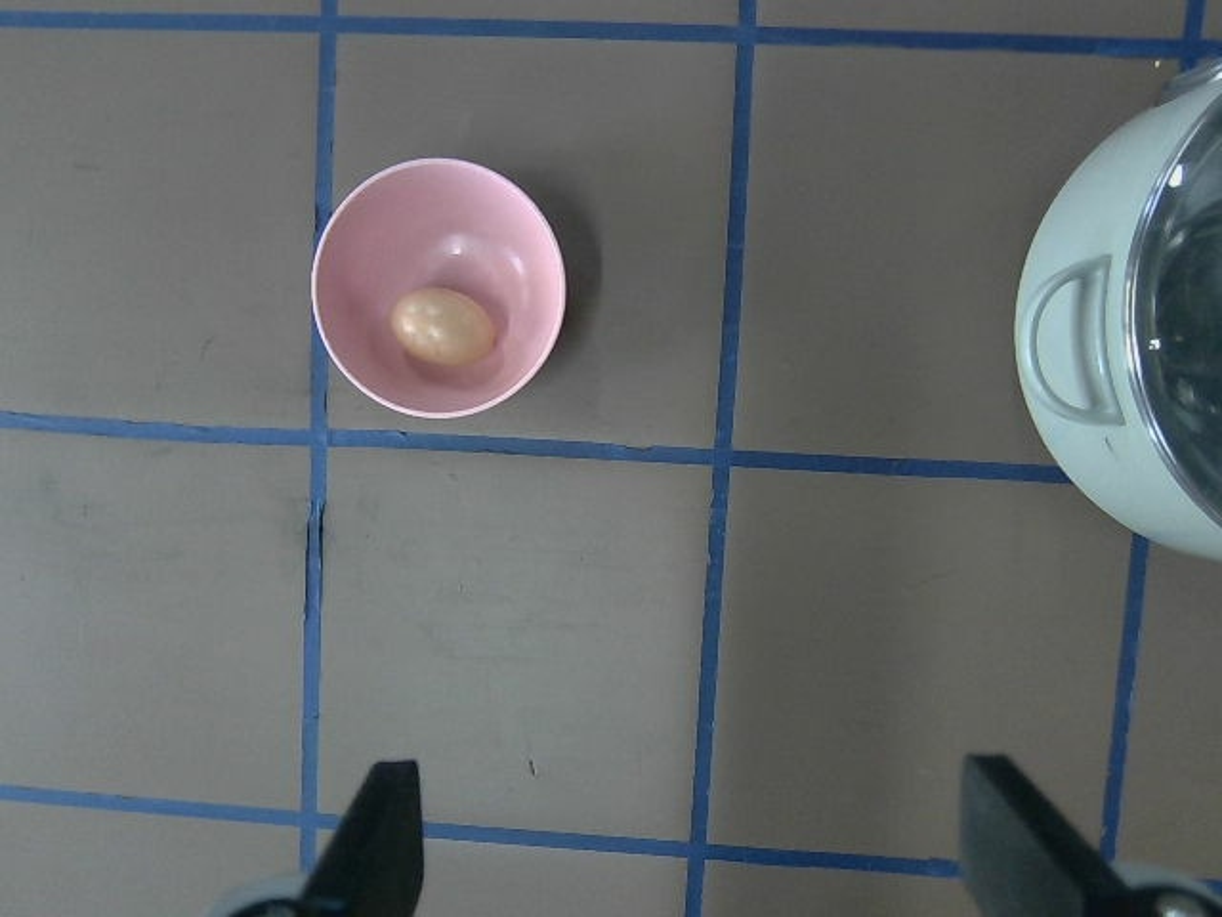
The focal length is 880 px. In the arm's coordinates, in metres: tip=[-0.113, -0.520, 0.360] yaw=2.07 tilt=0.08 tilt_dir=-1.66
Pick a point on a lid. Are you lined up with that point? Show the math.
Lid: at (1156, 266)
Going straight down, the gripper lands at: (678, 520)
Offset right in the image ~ 0.200 m
Offset up in the image ~ 0.123 m
Image right, in the arm's axes = (cos(yaw), sin(yaw)) = (cos(2.07), sin(2.07)) = (-0.479, 0.878)
Image up, in the arm's axes = (-sin(yaw), cos(yaw)) = (-0.878, -0.479)
Move = offset right * image right + offset up * image up = 0.200 * (-0.479, 0.878) + 0.123 * (-0.878, -0.479) = (-0.204, 0.117) m
Goal = tip + move = (-0.113, -0.520) + (-0.204, 0.117) = (-0.317, -0.403) m
Distance to move = sqrt((-0.204)**2 + 0.117**2) = 0.235 m
Lined up (within 0.02 m)? 0.235 >= 0.02, so no
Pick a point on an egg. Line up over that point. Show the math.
Egg: at (440, 323)
Going straight down, the gripper lands at: (678, 520)
Offset right in the image ~ -0.129 m
Offset up in the image ~ 0.114 m
Image right, in the arm's axes = (cos(yaw), sin(yaw)) = (cos(2.07), sin(2.07)) = (-0.479, 0.878)
Image up, in the arm's axes = (-sin(yaw), cos(yaw)) = (-0.878, -0.479)
Move = offset right * image right + offset up * image up = -0.129 * (-0.479, 0.878) + 0.114 * (-0.878, -0.479) = (-0.038, -0.168) m
Goal = tip + move = (-0.113, -0.520) + (-0.038, -0.168) = (-0.151, -0.688) m
Distance to move = sqrt((-0.038)**2 + (-0.168)**2) = 0.172 m
Lined up already (within 0.02 m)? 0.172 >= 0.02, so no
